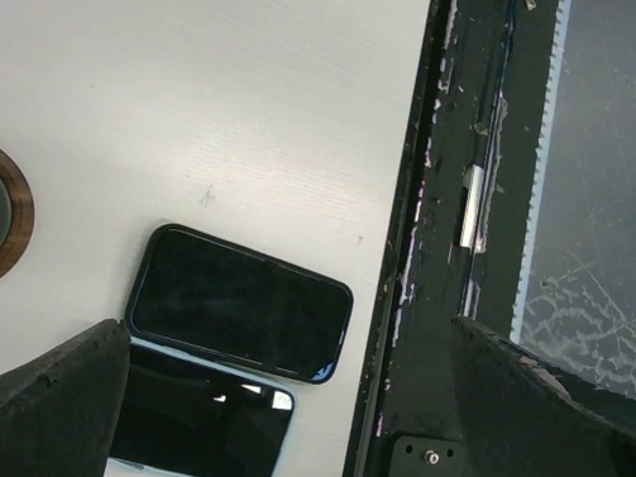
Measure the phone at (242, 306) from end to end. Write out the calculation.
True size ≈ 14.9 cm
Edge pixels: (138, 275), (343, 337)
Apparent size = √((343 - 138)² + (337 - 275)²) = 214 px
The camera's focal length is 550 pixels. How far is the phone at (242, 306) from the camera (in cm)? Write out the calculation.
Distance from the camera = focal length × true size / apparent size = 550 × 14.9 / 214 = 38.3 cm
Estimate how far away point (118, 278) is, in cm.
34.2
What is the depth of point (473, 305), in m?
0.448
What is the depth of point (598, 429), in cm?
7.6
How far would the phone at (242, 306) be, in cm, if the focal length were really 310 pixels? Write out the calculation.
Distance from the camera = focal length × true size / apparent size = 310 × 14.9 / 214 = 21.6 cm
